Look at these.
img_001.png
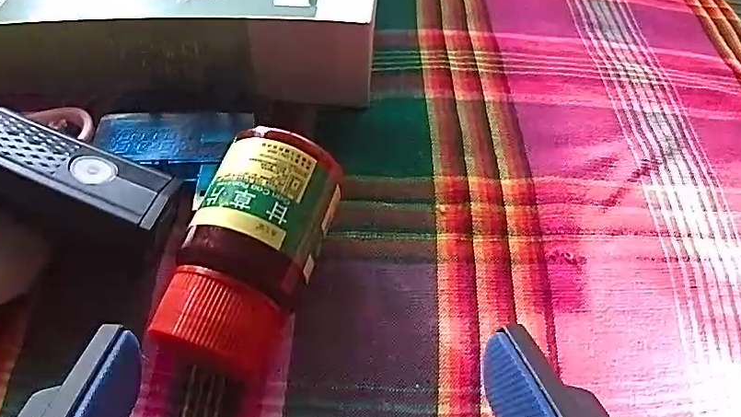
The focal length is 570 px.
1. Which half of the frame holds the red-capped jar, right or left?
left
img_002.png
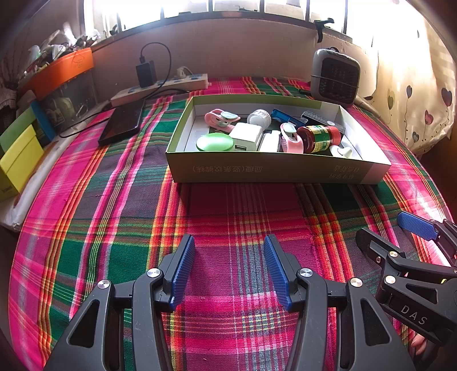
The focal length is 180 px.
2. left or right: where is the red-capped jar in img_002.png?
right
